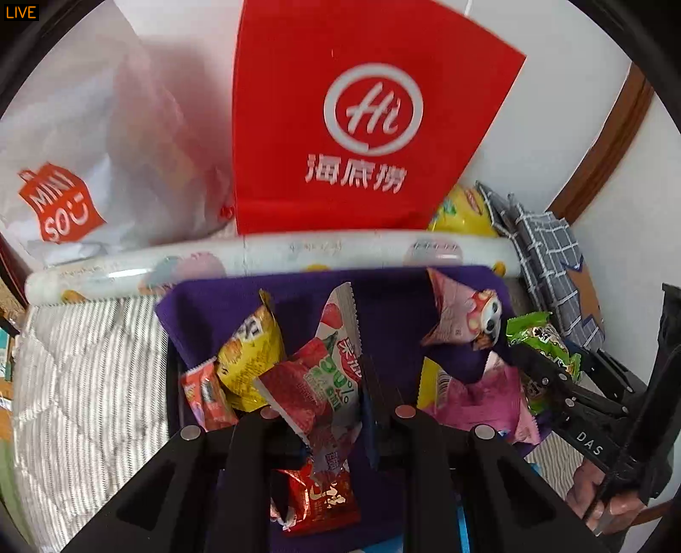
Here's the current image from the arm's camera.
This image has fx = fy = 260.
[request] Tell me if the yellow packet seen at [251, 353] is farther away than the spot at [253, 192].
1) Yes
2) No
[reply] 2
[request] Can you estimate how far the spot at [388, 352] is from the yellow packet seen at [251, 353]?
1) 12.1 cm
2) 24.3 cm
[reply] 1
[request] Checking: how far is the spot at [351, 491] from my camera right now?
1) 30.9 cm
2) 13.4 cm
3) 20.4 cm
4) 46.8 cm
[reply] 2
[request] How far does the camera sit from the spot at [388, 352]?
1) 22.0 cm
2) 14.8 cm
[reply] 1
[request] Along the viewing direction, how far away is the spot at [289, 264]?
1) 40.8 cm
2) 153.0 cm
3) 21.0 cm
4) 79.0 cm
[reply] 3
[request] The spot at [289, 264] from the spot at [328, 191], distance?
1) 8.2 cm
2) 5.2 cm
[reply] 1
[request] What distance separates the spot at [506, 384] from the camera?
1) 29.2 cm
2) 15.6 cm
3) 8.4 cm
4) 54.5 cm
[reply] 2
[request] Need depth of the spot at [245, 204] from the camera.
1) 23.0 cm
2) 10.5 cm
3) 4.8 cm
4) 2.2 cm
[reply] 1
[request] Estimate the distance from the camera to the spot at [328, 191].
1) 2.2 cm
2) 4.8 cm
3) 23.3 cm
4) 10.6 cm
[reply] 3
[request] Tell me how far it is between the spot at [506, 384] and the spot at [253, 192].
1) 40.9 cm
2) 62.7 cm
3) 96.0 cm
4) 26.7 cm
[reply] 4
